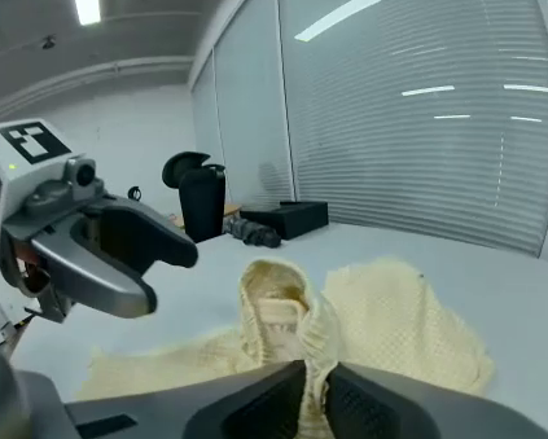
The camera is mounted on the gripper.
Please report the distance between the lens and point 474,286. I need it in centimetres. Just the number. 19.1
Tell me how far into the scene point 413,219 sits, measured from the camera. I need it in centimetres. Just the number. 53.1
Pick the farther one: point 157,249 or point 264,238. point 264,238
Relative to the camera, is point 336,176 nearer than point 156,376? No
